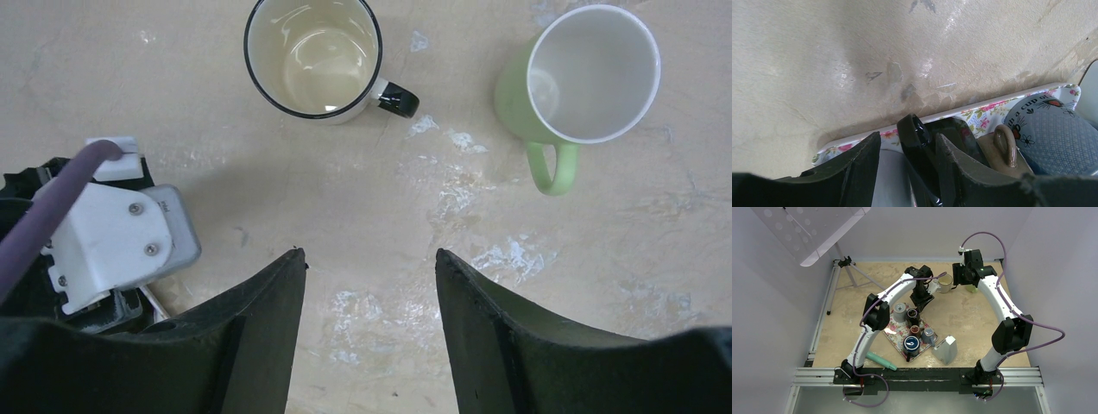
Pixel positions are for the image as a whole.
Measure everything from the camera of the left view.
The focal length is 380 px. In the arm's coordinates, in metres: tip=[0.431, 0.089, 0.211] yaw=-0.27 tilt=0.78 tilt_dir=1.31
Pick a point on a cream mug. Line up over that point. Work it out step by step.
Cream mug: at (313, 55)
Spot straight below the gripper: (372, 234)
Gap right in the image ~ -0.051 m
Gap up in the image ~ 0.155 m
Image right, in the arm's axes = (cos(yaw), sin(yaw)) = (cos(-0.27), sin(-0.27)) = (0.964, -0.267)
Image up, in the arm's axes = (-sin(yaw), cos(yaw)) = (0.267, 0.964)
Move = gap right * image right + gap up * image up = -0.051 * (0.964, -0.267) + 0.155 * (0.267, 0.964) = (-0.008, 0.163) m
Goal = tip + move = (0.431, 0.089) + (-0.008, 0.163) = (0.423, 0.252) m
Distance to move = sqrt((-0.008)**2 + 0.163**2) = 0.163 m
Lined up to begin with (within 0.02 m)? 0.163 >= 0.02, so no
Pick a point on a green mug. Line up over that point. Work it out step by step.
Green mug: at (587, 77)
Spot straight below the gripper: (372, 234)
Gap right in the image ~ 0.166 m
Gap up in the image ~ 0.126 m
Image right, in the arm's axes = (cos(yaw), sin(yaw)) = (cos(-0.27), sin(-0.27)) = (0.964, -0.267)
Image up, in the arm's axes = (-sin(yaw), cos(yaw)) = (0.267, 0.964)
Move = gap right * image right + gap up * image up = 0.166 * (0.964, -0.267) + 0.126 * (0.267, 0.964) = (0.194, 0.077) m
Goal = tip + move = (0.431, 0.089) + (0.194, 0.077) = (0.625, 0.166) m
Distance to move = sqrt(0.194**2 + 0.077**2) = 0.209 m
Lined up to begin with (within 0.02 m)? 0.209 >= 0.02, so no
